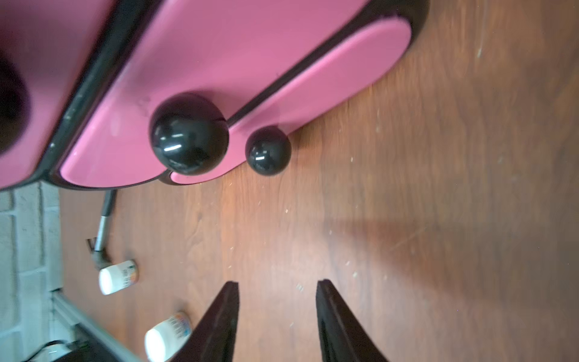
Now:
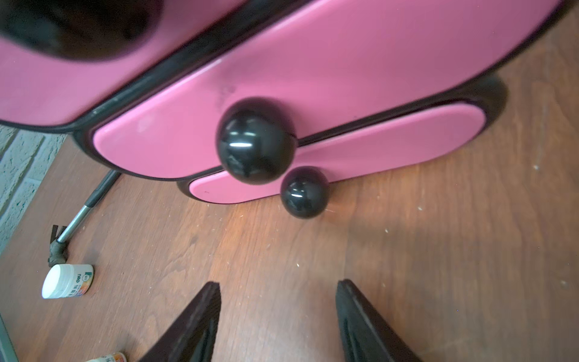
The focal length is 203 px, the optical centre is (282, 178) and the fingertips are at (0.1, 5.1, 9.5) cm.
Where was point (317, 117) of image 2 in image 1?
[242, 87]
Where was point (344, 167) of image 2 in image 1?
[297, 116]
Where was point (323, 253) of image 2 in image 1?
[304, 194]
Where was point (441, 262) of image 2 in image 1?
[400, 173]
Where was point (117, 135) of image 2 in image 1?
[79, 166]
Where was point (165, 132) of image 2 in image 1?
[113, 151]
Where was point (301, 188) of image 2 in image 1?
[261, 150]
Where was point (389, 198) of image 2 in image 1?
[350, 128]
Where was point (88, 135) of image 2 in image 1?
[56, 175]
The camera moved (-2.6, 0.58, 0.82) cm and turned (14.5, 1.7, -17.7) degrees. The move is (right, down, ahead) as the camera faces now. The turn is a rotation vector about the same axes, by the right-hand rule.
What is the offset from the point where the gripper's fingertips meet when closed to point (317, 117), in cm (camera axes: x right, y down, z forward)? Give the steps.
Match in image 1: (242, 87)
Lens distortion: small
Corrected for the turn = (242, 87) rotated by (-14.5, -1.7, 17.7) degrees = (259, 135)
Parallax in x = 259 − 317 = -58 px
Pixels from centre = 259 − 282 = -23 px
Depth = (focal length × move right − pixels from centre × move ahead) ÷ parallax = (203 × (-2.6) − (-23) × 0.82) ÷ (-58) = (-527.8 − (-18.86)) ÷ (-58) = -508.94 ÷ (-58) = 8.8 cm
Right of the camera = (x − centre x) × depth ÷ focal length = (317 − 282) × 8.8 ÷ 203 = 1.5 cm
Down from the camera = (y − centre y) × depth ÷ focal length = (117 − 178) × 8.8 ÷ 203 = -2.6 cm
From the fingertips = (right, down, depth) − fingertips = (1.5, -2.6, 8.8) − (0.1, 5.1, 9.5) = (1.4, -7.7, -0.7) cm
Between the fingers? no
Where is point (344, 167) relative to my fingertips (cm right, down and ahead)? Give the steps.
Match in image 1: (297, 116)
Lens distortion: small
Corrected for the turn = (297, 116) rotated by (-14.5, -1.7, 17.7) degrees = (300, 175)
Parallax in x = 300 − 344 = -44 px
Pixels from centre = 300 − 282 = 18 px
Depth = (focal length × move right − pixels from centre × move ahead) ÷ parallax = (203 × (-2.6) − 18 × 0.82) ÷ (-44) = (-527.8 − 14.76) ÷ (-44) = -542.56 ÷ (-44) = 12.3 cm
Right of the camera = (x − centre x) × depth ÷ focal length = (344 − 282) × 12.3 ÷ 203 = 3.8 cm
Down from the camera = (y − centre y) × depth ÷ focal length = (167 − 178) × 12.3 ÷ 203 = -0.7 cm
From the fingertips = (right, down, depth) − fingertips = (3.8, -0.7, 12.3) − (0.1, 5.1, 9.5) = (3.7, -5.8, 2.8) cm
Between the fingers? no
